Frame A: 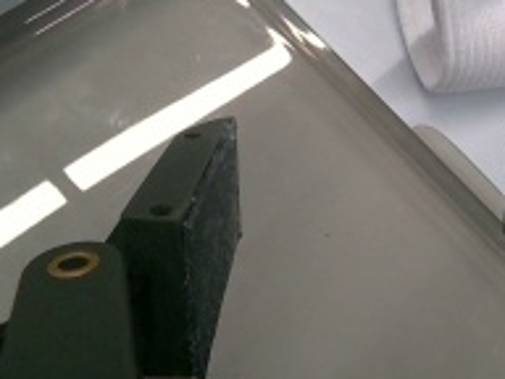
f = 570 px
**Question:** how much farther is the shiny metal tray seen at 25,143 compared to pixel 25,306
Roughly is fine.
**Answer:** about 87 millimeters

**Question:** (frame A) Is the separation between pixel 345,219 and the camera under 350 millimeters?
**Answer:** yes

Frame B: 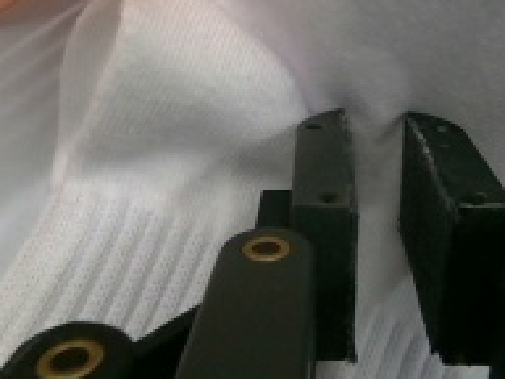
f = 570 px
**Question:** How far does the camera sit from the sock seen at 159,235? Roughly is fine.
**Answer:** about 89 millimeters

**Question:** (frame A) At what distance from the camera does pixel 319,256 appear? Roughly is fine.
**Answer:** about 156 millimeters

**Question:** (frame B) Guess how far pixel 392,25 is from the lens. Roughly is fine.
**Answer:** about 84 millimeters

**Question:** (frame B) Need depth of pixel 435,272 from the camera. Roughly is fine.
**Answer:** about 76 millimeters

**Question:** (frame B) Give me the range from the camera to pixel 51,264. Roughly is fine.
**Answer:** about 87 millimeters

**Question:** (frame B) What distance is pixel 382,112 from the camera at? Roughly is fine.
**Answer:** about 94 millimeters

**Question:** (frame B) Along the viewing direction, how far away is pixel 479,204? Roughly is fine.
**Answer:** about 70 millimeters

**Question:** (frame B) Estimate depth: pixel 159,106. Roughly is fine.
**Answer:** about 87 millimeters

